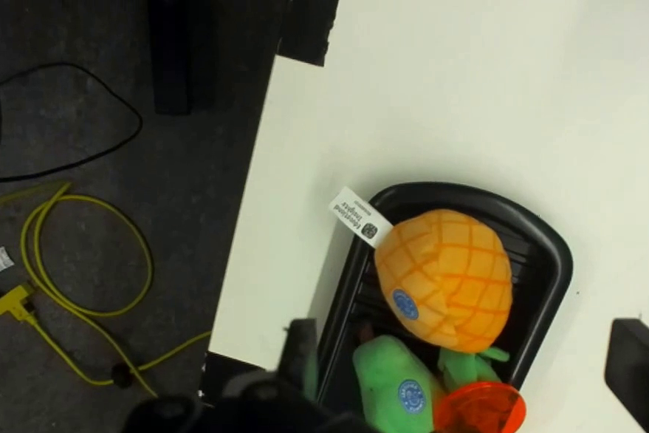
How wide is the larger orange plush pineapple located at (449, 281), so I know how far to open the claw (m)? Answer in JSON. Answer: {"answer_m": 0.081}
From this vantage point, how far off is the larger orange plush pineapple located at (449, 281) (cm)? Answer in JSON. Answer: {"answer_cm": 31.6}
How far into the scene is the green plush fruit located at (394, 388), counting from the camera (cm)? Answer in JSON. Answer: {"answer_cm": 38.1}
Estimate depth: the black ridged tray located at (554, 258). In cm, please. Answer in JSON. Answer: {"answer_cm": 37.2}
